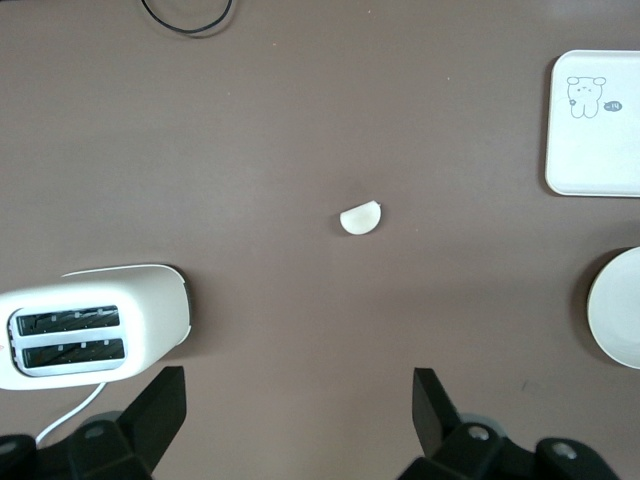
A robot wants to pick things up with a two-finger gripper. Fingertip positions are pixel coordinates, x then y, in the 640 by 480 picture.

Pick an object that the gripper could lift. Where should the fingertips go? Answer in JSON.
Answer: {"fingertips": [[354, 201], [368, 237]]}

